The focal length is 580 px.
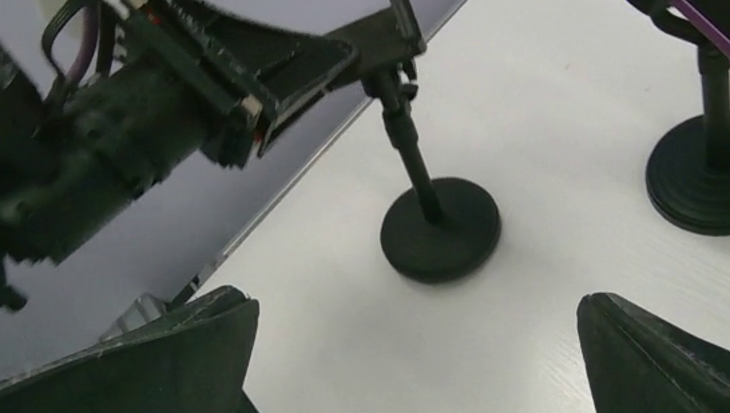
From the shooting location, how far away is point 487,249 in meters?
0.49

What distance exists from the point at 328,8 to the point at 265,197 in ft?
0.79

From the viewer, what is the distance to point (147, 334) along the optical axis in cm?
10.7

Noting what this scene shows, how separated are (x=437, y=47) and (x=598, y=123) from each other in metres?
0.25

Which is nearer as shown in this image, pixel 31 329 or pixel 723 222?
pixel 723 222

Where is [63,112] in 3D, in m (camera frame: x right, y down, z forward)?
(-0.141, -0.044, 0.290)

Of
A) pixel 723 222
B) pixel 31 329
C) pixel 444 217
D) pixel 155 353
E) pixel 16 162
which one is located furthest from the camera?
pixel 31 329

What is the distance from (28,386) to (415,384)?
1.381ft

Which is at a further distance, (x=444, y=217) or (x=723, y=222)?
(x=444, y=217)

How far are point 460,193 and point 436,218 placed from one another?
0.117ft

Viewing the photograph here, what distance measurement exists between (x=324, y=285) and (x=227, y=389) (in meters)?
0.46

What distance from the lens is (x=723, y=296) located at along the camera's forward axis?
38.5 cm

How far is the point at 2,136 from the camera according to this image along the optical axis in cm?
26.1

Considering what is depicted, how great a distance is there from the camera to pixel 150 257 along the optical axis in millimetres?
699

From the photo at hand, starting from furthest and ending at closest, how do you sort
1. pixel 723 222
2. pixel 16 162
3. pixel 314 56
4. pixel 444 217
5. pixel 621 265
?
pixel 444 217
pixel 621 265
pixel 723 222
pixel 314 56
pixel 16 162

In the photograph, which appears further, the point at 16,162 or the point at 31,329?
the point at 31,329

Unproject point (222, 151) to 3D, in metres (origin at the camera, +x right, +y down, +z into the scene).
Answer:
(-0.079, -0.031, 0.338)

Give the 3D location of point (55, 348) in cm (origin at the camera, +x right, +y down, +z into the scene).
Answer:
(-34.8, 16.2, 68.3)

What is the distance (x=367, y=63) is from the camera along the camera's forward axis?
36.8 centimetres

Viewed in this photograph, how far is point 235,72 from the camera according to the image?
0.31 meters

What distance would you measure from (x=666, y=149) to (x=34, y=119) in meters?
0.44

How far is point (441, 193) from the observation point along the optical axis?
540mm

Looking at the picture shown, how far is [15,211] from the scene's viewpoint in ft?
0.91
